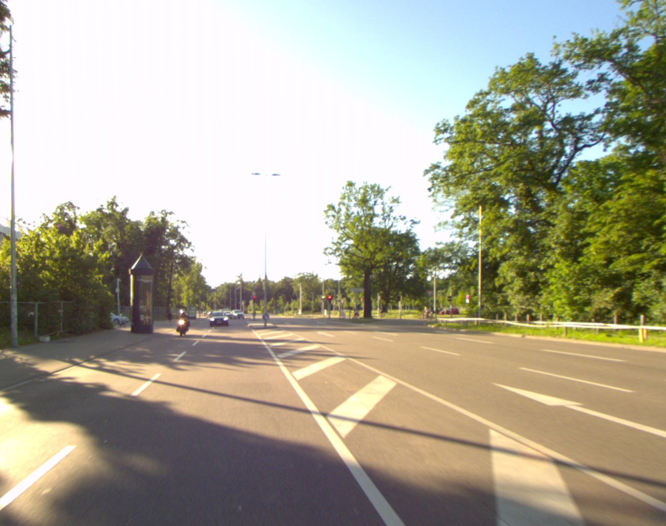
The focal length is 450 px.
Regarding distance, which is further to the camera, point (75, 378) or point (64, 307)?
point (64, 307)

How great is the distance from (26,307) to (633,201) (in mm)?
32469

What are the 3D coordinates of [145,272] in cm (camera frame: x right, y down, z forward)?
(-1277, 57, 2879)

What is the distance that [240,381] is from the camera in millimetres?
10045

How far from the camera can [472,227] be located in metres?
44.1

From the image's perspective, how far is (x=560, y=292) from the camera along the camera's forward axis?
33.2 metres

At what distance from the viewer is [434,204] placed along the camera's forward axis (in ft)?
162

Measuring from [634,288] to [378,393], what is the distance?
24080 millimetres

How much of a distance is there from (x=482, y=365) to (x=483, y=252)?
32536 mm

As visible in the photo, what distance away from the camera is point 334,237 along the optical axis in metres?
55.1

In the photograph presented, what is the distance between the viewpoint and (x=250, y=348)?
58.4 feet

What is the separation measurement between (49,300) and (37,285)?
2813mm

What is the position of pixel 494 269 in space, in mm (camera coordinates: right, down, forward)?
(13610, 815, 44224)

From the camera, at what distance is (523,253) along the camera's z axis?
126ft

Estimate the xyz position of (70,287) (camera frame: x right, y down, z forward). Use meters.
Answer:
(-18.29, 1.53, 28.60)

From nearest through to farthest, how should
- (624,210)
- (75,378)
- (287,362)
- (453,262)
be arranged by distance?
(75,378)
(287,362)
(624,210)
(453,262)

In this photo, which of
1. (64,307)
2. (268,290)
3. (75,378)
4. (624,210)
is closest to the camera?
(75,378)

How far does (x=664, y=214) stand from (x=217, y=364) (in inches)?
1045

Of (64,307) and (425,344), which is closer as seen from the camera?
(425,344)

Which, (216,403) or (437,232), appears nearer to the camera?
(216,403)

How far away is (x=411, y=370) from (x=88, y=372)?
8.71 meters

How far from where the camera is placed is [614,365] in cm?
1290

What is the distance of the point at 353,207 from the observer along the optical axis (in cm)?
5981
